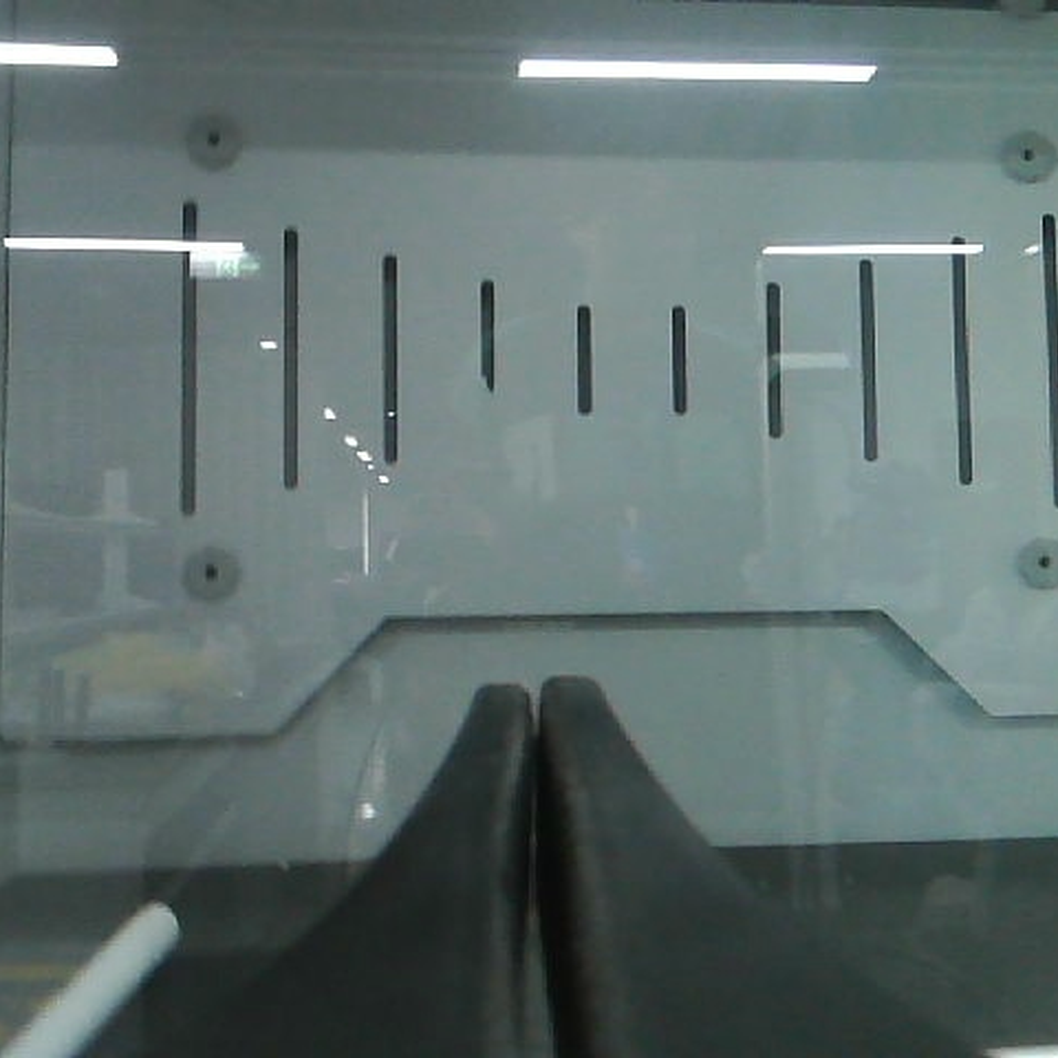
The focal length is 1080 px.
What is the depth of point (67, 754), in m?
1.08
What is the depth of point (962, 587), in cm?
112.1
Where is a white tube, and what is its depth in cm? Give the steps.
Pixel: (87, 995)
Opposite edges: (75, 975), (116, 1015)
Apparent size = sqrt((116 - 75)**2 + (1015 - 975)**2) = 57 px
Real size ~ 3.8 cm
Depth = focal length * real size / apparent size = 1080 * 3.8 / 57 = 72.0 cm
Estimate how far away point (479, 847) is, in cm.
8.2
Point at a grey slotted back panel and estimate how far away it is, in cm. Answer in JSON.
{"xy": [583, 441], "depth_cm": 110.5}
